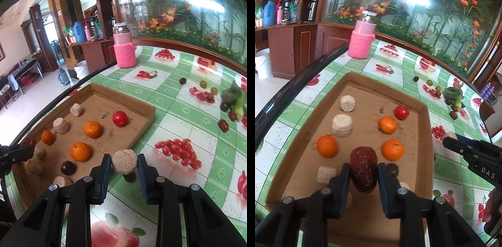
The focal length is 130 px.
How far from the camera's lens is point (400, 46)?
105.0 centimetres

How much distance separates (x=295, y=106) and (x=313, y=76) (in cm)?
11.0

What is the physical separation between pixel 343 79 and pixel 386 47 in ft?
1.248

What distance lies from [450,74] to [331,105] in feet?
1.959

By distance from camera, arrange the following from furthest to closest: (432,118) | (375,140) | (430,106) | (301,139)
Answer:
1. (430,106)
2. (432,118)
3. (375,140)
4. (301,139)

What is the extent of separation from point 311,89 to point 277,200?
23.0cm

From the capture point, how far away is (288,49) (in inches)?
36.48

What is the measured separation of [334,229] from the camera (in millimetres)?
113

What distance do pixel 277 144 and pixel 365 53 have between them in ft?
1.314

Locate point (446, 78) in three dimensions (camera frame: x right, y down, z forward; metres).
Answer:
(0.348, -0.231, 0.555)

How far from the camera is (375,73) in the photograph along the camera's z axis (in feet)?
1.254

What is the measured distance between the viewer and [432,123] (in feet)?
1.058

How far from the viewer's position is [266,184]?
11.1 cm

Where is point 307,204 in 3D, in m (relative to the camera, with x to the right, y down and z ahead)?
(-0.044, 0.051, 0.059)

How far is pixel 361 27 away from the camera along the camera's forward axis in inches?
12.85

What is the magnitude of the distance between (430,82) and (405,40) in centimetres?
88.5

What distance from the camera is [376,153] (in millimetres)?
205

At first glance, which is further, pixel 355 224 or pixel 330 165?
pixel 330 165

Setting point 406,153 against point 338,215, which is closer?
point 338,215

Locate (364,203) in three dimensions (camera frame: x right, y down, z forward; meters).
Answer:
(-0.017, 0.110, 0.149)

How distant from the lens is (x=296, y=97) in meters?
0.222

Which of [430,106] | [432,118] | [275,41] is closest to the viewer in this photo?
[432,118]

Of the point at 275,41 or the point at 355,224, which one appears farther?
the point at 275,41
